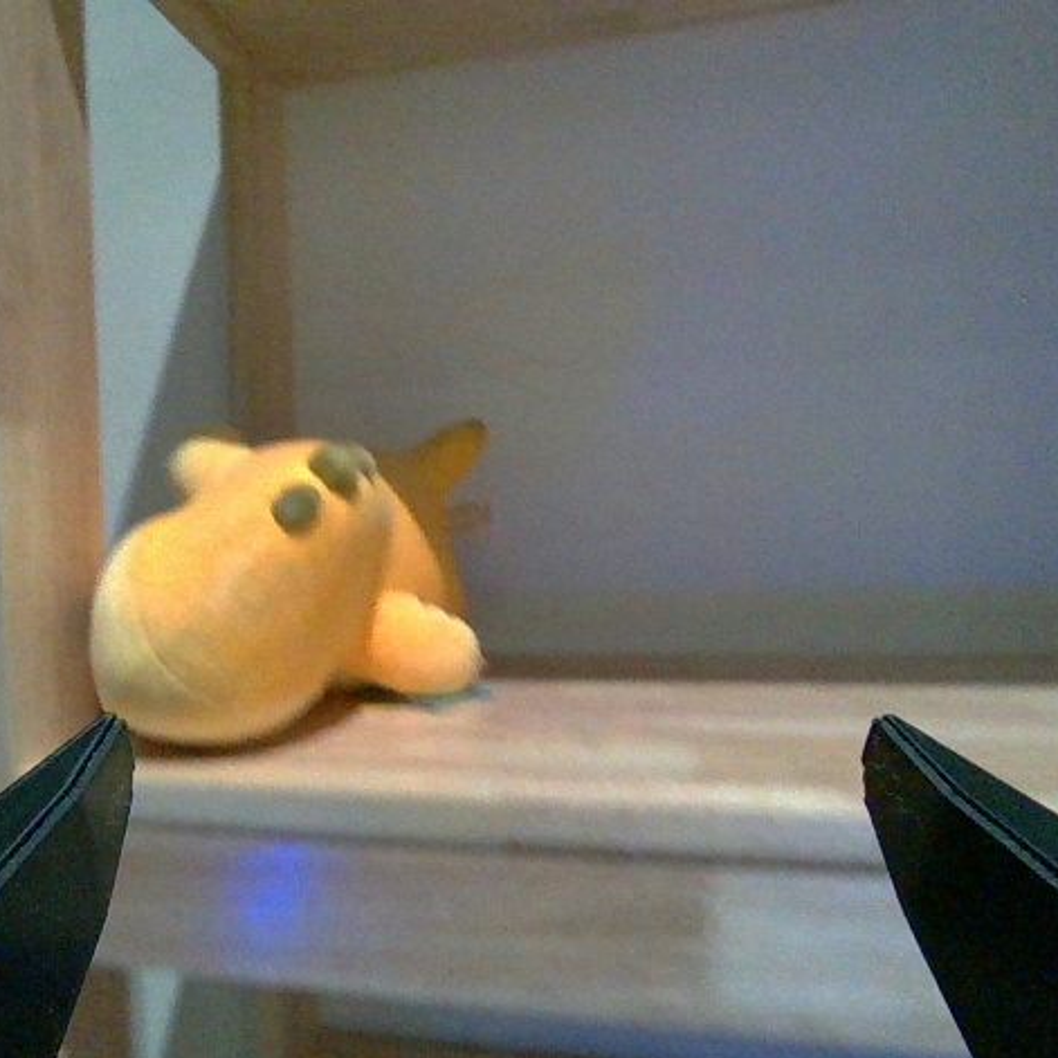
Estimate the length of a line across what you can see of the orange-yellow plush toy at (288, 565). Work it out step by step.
Real size ~ 10.0 cm
Endpoints: (281, 444), (298, 713)
Apparent size = sqrt((298 - 281)**2 + (713 - 444)**2) = 270 px
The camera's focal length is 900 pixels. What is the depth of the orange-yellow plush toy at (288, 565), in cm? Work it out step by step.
Depth = focal length * real size / apparent size = 900 * 10.0 / 270 = 33.3 cm
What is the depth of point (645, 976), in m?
0.258
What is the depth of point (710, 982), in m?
0.253
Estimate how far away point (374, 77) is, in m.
0.565
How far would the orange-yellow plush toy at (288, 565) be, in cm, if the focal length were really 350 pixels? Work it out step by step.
Depth = focal length * real size / apparent size = 350 * 10.0 / 270 = 13.0 cm
